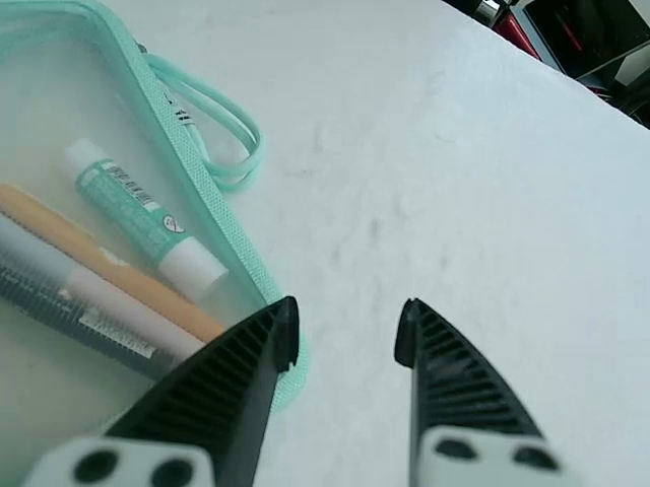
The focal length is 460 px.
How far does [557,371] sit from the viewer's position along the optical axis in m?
0.272

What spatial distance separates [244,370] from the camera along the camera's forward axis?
10.2 cm

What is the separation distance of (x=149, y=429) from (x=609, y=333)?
0.310 metres

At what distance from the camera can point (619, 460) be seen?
25.9 centimetres

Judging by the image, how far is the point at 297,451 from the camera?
196 millimetres

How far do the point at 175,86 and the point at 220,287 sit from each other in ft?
0.404

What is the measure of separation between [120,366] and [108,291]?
31mm

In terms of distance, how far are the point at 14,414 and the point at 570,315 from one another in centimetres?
30.0

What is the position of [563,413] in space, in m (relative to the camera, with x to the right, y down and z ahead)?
(0.128, 0.096, 0.259)

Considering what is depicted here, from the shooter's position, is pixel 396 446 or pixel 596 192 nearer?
pixel 396 446

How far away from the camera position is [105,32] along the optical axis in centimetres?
24.9

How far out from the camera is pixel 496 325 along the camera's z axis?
0.888 ft

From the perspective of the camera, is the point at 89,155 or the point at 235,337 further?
the point at 89,155

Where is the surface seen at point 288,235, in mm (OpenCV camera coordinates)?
(-26, -4, 245)

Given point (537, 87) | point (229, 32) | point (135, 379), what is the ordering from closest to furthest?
point (135, 379) < point (229, 32) < point (537, 87)

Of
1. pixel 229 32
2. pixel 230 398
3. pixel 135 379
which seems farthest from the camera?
pixel 229 32

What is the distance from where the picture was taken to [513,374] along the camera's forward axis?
0.847 ft

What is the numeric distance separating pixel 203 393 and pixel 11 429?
12.0 centimetres

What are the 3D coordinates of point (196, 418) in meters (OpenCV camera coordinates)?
(-0.026, 0.033, 0.086)

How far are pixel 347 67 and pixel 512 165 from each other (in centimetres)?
14.3

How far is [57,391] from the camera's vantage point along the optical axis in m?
0.174

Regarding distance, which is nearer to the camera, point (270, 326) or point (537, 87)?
point (270, 326)

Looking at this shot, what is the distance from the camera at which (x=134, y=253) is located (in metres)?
0.210
